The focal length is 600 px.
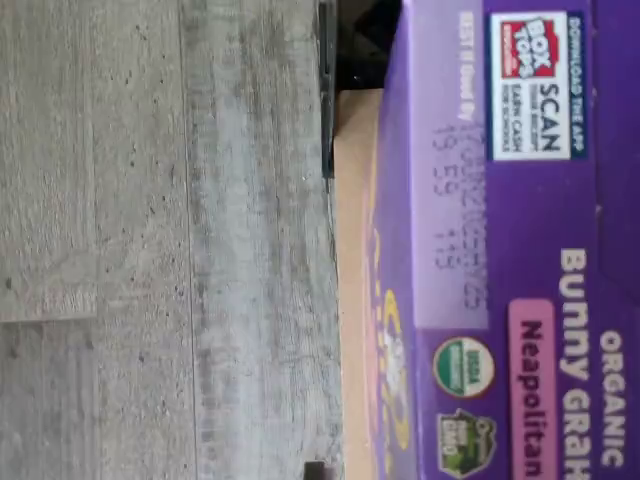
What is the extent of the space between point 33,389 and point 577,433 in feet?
1.144

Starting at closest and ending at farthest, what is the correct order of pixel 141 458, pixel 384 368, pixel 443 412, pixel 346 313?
pixel 443 412, pixel 384 368, pixel 346 313, pixel 141 458

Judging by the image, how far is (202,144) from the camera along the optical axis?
1.236 feet

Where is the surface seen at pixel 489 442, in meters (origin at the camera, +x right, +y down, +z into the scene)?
(0.026, 0.031, 0.099)

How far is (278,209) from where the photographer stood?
37.6 cm

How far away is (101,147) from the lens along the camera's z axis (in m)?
0.375

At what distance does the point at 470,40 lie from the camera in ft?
0.334

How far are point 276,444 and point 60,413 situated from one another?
13.1 centimetres

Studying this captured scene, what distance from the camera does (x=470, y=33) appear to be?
102mm

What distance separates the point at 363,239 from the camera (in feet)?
0.973

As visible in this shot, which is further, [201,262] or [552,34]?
[201,262]

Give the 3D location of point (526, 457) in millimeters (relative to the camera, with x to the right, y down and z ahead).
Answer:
(32, 33, 98)

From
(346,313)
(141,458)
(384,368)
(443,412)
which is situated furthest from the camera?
(141,458)

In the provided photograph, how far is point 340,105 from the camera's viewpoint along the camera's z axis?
304 mm

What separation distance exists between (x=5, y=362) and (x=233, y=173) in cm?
17.8

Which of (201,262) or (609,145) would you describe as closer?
(609,145)

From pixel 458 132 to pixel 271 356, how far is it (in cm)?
28.8

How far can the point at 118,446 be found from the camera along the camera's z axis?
365 mm

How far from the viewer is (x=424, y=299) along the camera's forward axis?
0.332ft

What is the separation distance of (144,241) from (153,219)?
0.57 inches

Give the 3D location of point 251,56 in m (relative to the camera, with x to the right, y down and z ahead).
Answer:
(-0.049, -0.122, 0.381)

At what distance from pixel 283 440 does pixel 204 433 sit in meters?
0.048

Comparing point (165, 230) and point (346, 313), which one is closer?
point (346, 313)
